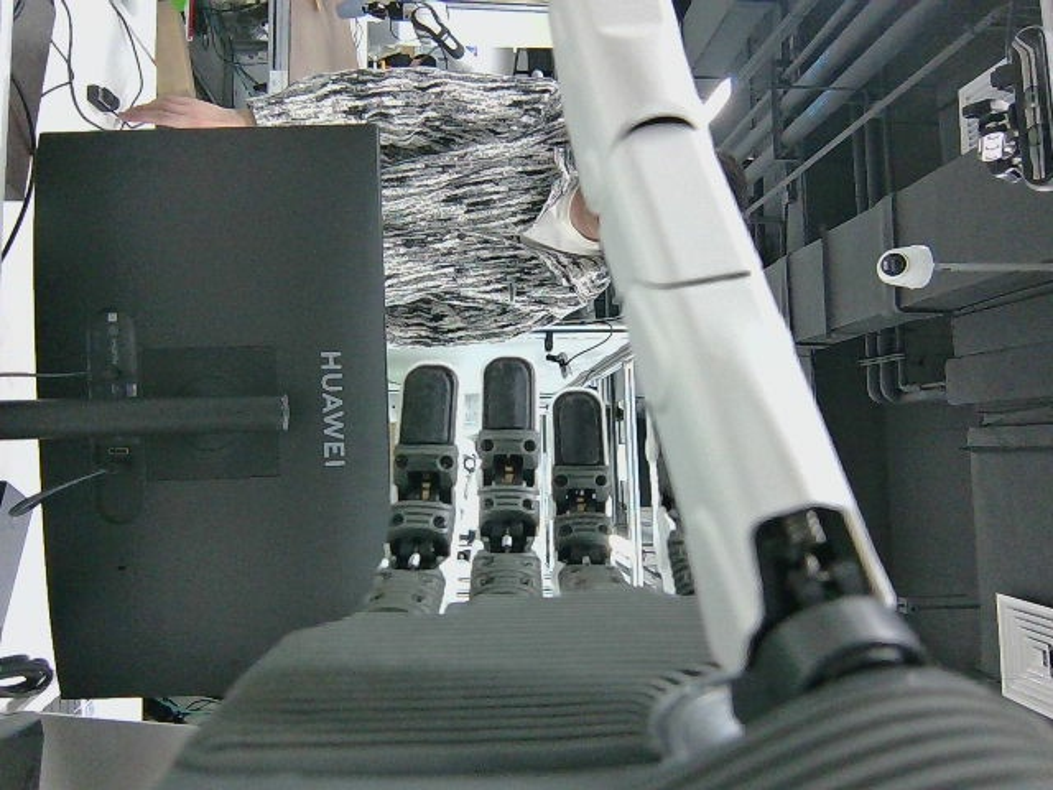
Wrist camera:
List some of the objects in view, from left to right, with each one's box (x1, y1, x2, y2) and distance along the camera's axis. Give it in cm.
black cable: [0, 655, 54, 698], 70.1 cm
black computer monitor: [35, 127, 388, 698], 70.3 cm

